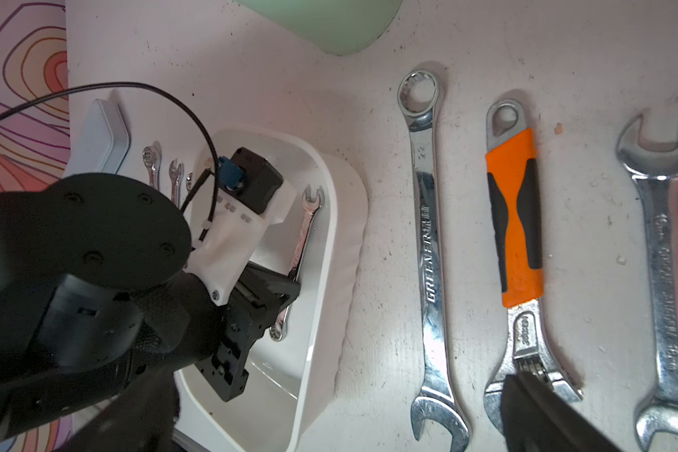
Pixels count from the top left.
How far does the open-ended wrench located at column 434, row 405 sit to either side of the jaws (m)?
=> Roughly 0.062 meters right for the open-ended wrench located at column 434, row 405.
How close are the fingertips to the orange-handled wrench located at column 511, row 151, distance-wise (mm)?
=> About 174 millimeters straight-line.
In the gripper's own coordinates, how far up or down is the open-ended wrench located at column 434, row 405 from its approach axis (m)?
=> The up/down move of the end effector in its own frame that lines it up with the open-ended wrench located at column 434, row 405 is 0.152 meters down.
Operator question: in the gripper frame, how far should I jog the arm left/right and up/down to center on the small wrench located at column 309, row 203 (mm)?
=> Aligning the claw with the small wrench located at column 309, row 203 in gripper coordinates takes 39 millimeters left and 58 millimeters down.
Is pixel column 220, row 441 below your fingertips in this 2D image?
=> Yes.
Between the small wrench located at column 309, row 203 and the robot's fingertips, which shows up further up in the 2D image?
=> The small wrench located at column 309, row 203 is further up in the 2D image.
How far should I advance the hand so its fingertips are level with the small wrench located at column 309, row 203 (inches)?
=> About 8.6 inches.
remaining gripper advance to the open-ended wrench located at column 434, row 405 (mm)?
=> Approx. 98 millimeters.
